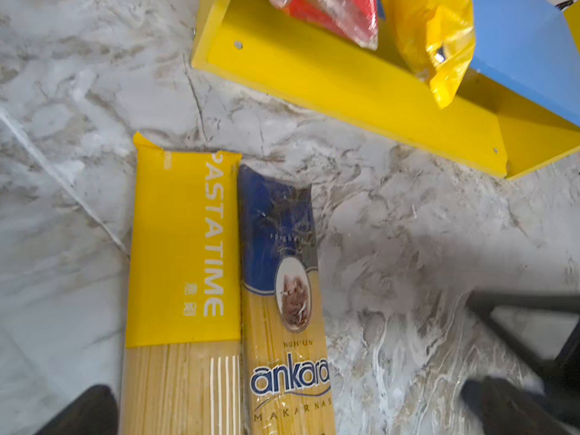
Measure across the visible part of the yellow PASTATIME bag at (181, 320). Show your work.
True size ≈ 7.5 cm
Opposite edges: (127, 320), (240, 320)
Size in pixels = 240 − 127 = 113 px
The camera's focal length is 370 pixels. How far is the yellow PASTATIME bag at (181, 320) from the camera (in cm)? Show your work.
Distance from the camera = focal length × true size ÷ size in pixels = 370 × 7.5 ÷ 113 = 24.6 cm
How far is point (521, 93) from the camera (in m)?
0.39
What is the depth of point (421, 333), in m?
0.39
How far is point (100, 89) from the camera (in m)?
0.30
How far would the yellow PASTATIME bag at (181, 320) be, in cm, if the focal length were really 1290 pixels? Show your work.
Distance from the camera = focal length × true size ÷ size in pixels = 1290 × 7.5 ÷ 113 = 85.6 cm
